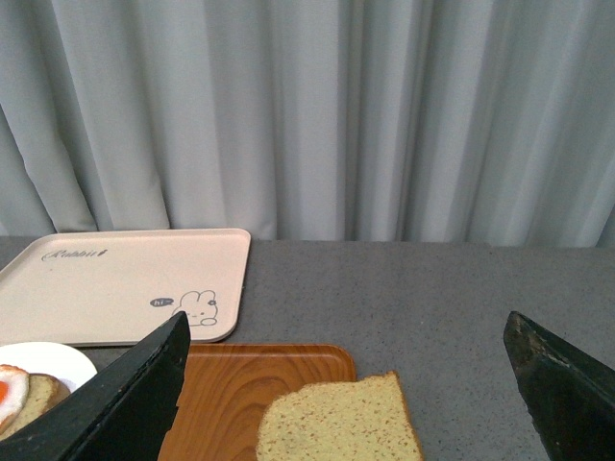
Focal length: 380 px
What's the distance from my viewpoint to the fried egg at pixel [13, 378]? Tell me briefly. Around 37.4 cm.
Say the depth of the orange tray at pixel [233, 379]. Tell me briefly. 42.5 cm or so.
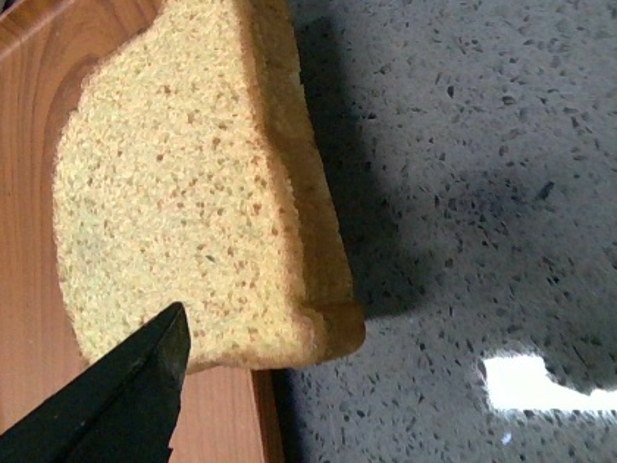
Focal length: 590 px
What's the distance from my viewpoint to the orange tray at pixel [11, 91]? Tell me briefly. Around 29.6 cm.
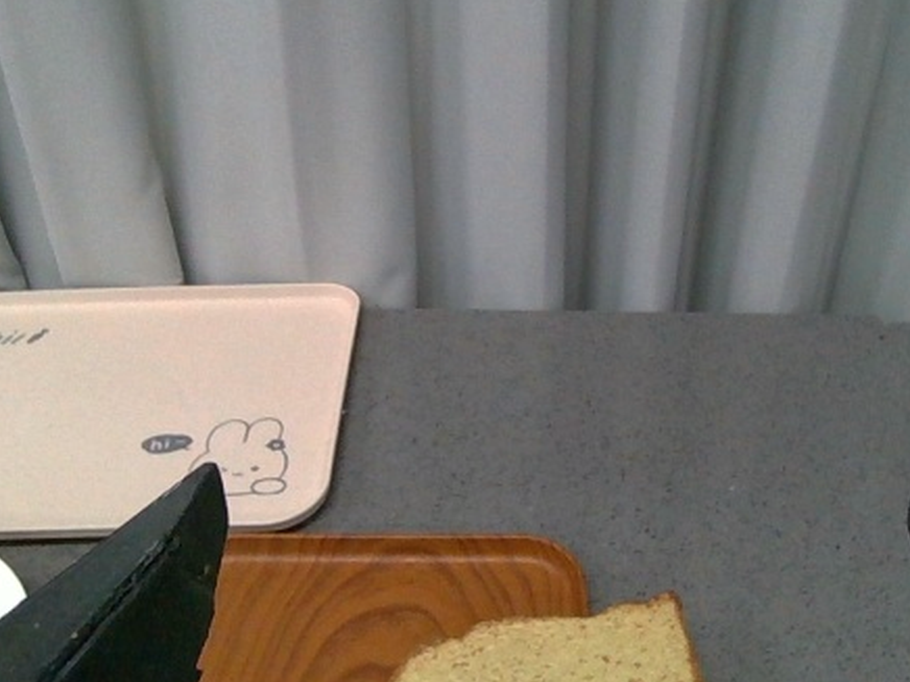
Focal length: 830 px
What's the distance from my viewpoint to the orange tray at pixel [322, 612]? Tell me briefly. Around 42.6 cm.
